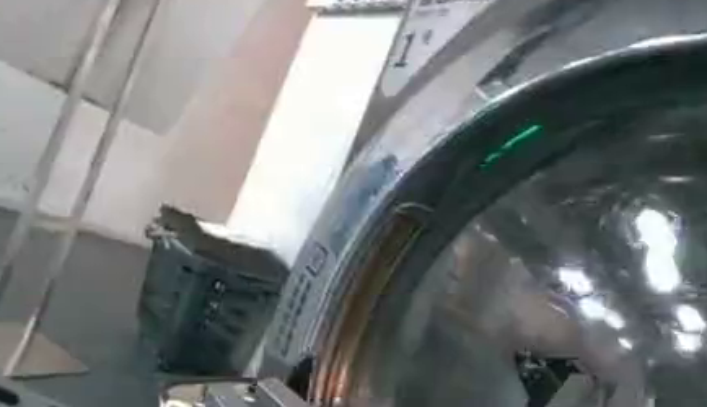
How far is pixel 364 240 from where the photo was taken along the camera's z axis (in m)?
0.354

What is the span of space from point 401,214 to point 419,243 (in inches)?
1.32

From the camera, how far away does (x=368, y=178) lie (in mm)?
360

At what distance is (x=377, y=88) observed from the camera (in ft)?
1.508

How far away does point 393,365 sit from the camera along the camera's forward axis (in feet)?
1.321

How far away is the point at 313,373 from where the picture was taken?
36.9cm

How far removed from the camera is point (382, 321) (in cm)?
38.9

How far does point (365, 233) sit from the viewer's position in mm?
353

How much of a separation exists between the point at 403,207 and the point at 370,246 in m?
0.034

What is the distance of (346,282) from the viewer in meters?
0.361

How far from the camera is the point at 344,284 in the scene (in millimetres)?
361

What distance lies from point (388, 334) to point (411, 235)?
0.084 meters

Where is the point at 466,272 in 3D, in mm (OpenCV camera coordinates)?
(85, 52, 391)

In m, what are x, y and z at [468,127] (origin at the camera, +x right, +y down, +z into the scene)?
(0.069, -0.045, 0.317)

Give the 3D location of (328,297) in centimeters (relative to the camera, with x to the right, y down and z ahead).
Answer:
(-1.7, 6.4, 36.3)
